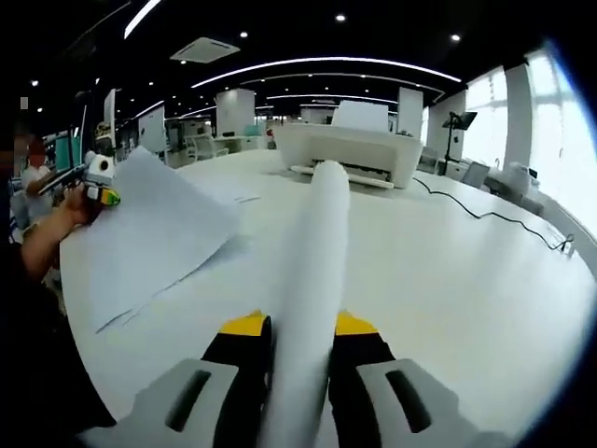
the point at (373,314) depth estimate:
14.3 centimeters.
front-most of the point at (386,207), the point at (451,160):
The point at (386,207).
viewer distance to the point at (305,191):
41.7 centimeters.
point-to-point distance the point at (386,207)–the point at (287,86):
656.5 centimeters.
